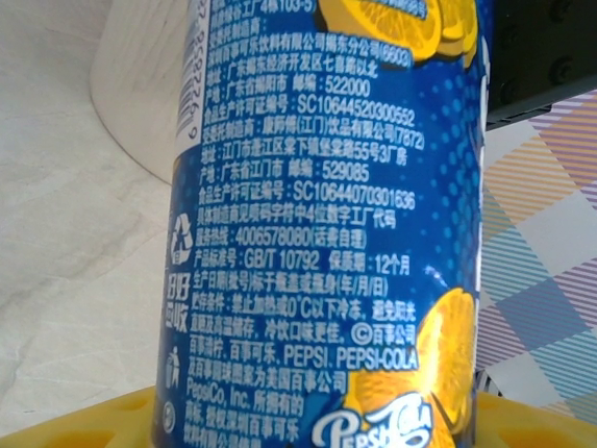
Based on the wrist camera, what up or down move of the end effector aligns it with the blue-and-orange Pepsi label at (317, 260) in cm? Round it. Count up as positive. 5
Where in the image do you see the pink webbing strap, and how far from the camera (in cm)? No pink webbing strap in this image
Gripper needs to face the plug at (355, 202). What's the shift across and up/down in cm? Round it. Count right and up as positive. Not in the image
